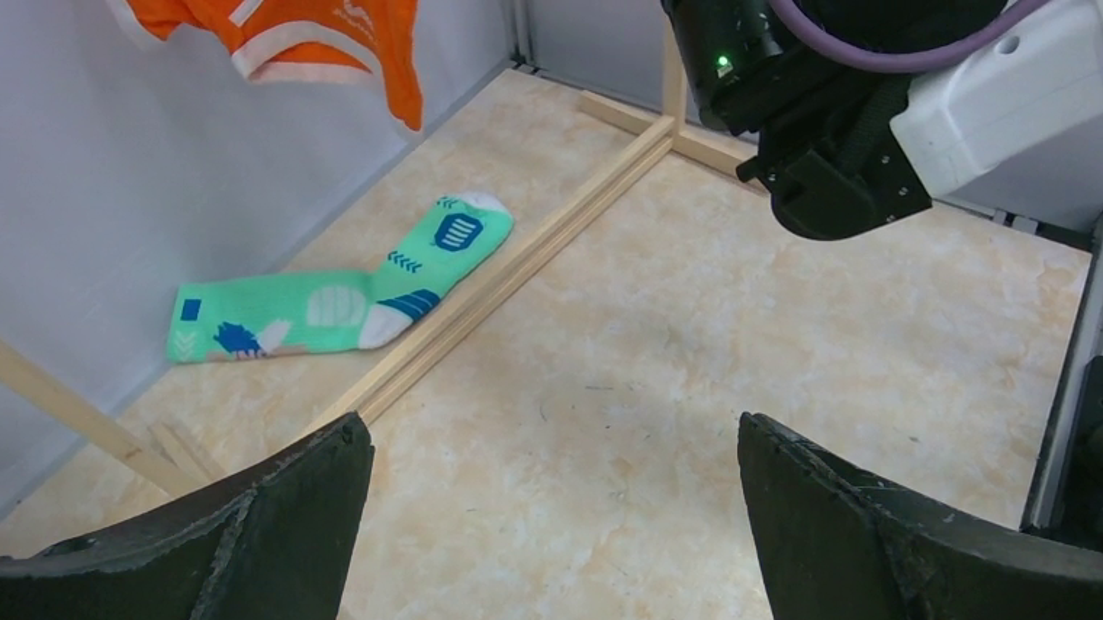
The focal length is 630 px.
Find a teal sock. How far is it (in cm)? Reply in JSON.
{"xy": [314, 311], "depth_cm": 60.2}
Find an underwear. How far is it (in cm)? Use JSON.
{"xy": [292, 39], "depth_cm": 44.5}
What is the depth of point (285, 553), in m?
0.102
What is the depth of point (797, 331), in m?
0.577
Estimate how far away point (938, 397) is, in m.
0.529
